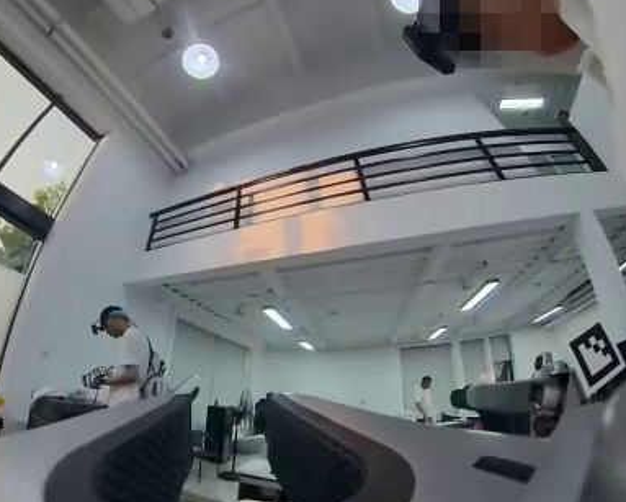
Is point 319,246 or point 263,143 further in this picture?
point 263,143

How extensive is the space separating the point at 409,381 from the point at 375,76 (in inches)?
240.73

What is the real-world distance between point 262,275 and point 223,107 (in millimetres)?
3389

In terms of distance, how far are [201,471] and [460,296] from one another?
475.4 cm

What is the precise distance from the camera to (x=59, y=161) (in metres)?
2.027

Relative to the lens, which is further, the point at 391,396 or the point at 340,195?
the point at 391,396

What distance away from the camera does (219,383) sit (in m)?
4.351

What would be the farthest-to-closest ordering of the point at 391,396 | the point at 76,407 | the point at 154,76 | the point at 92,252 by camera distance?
the point at 391,396
the point at 154,76
the point at 92,252
the point at 76,407

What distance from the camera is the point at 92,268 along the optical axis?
214.4cm

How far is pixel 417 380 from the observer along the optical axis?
5457mm

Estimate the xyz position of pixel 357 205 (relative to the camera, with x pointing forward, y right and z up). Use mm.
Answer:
(2448, 427, 436)

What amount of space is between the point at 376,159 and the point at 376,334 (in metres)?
3.955

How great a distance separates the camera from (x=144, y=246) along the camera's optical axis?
306.3 cm

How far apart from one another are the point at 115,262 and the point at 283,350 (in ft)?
16.043

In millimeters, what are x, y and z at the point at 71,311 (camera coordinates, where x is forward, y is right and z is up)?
(1761, -2539, -633)

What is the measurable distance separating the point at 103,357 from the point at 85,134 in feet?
10.682

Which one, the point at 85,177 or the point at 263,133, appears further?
the point at 263,133

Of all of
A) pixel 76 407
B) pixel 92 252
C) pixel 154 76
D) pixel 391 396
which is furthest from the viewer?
pixel 391 396

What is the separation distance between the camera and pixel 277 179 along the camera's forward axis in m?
3.138

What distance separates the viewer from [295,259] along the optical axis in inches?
93.85

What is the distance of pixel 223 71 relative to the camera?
354.3 centimetres

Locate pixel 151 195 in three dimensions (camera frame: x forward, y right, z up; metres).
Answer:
(3.374, -2.539, 0.969)

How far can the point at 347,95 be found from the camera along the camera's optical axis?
139.94 inches
